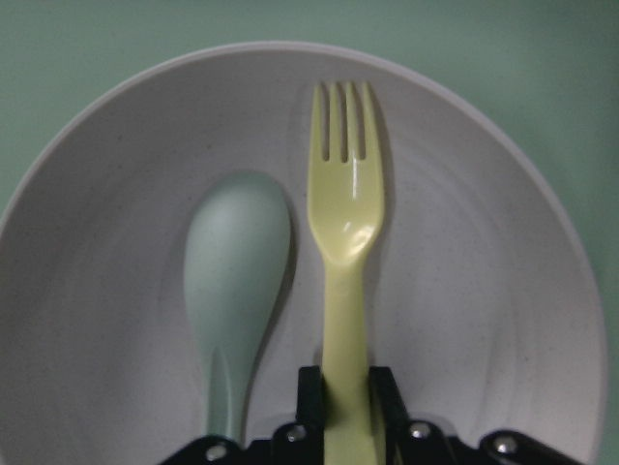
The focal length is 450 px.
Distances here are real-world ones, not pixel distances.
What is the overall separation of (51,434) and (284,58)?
15.2cm

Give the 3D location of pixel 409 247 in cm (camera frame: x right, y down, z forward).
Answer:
(3.4, 0.5, 15.6)

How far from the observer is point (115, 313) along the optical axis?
0.540 ft

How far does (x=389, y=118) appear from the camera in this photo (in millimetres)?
145

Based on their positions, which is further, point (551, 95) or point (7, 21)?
point (7, 21)

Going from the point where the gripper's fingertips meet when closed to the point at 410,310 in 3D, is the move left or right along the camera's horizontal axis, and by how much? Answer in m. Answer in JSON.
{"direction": "right", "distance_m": 0.023}

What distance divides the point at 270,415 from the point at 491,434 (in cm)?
8.3

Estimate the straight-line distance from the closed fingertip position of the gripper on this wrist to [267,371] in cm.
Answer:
2.9

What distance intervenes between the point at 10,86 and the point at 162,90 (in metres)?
0.08

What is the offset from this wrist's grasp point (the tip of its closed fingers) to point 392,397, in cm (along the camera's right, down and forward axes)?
(1.2, -0.9, -2.6)

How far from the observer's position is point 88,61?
0.557ft

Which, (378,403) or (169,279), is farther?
(169,279)

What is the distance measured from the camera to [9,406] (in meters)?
0.15

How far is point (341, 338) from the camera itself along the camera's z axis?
0.494 ft

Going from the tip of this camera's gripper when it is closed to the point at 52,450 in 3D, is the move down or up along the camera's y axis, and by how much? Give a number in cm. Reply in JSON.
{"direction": "down", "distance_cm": 1.9}

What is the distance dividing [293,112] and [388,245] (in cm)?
5.6

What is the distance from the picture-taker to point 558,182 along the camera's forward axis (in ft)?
0.50

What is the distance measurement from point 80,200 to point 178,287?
45 millimetres

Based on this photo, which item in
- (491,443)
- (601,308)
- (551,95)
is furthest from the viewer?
(551,95)

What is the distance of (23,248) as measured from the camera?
0.15 meters

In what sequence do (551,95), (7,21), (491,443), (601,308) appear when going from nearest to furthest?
(491,443)
(601,308)
(551,95)
(7,21)

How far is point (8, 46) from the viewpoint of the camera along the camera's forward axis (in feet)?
0.57

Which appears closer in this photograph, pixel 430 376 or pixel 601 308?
pixel 601 308

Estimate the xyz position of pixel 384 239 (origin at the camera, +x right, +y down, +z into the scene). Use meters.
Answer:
(0.026, 0.002, 0.157)

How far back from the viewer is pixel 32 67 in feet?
0.57

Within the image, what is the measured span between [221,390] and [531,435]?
0.10 m

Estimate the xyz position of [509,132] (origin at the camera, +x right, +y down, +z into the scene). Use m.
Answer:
(0.068, -0.035, 0.154)
